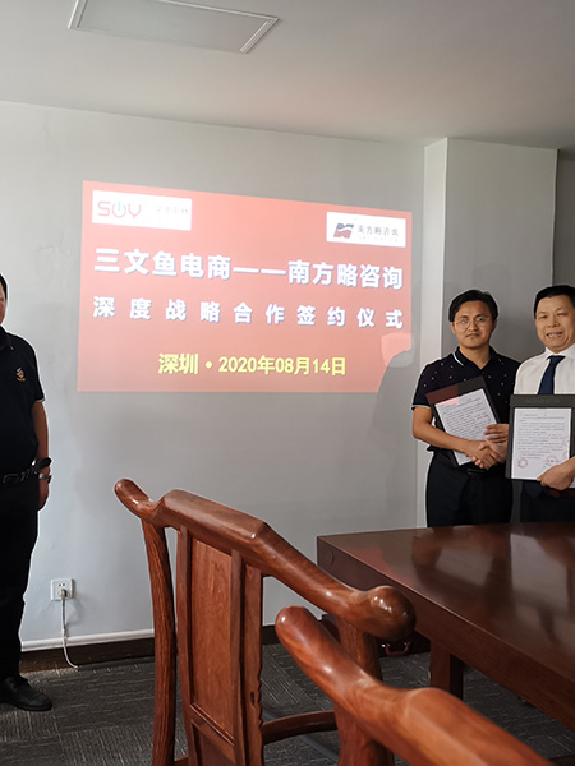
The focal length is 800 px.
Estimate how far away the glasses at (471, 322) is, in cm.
328.7
